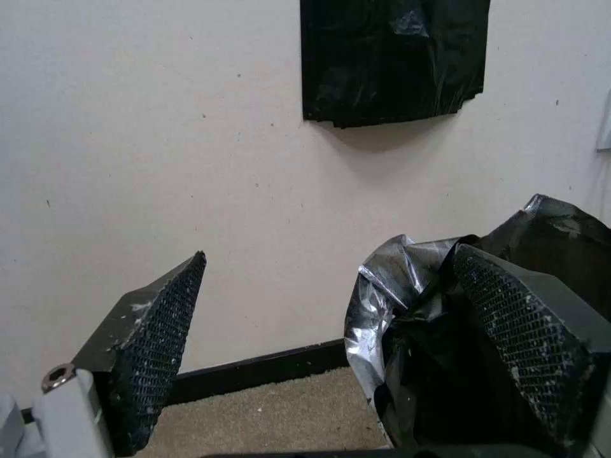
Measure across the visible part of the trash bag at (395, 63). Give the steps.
Actual size ≈ 31.1 cm
Endpoints: (301, 63), (484, 63)
Size in the image = 484 − 301 = 183 px
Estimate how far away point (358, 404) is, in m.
0.61
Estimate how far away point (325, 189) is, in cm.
55.6
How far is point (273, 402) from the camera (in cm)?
62.0
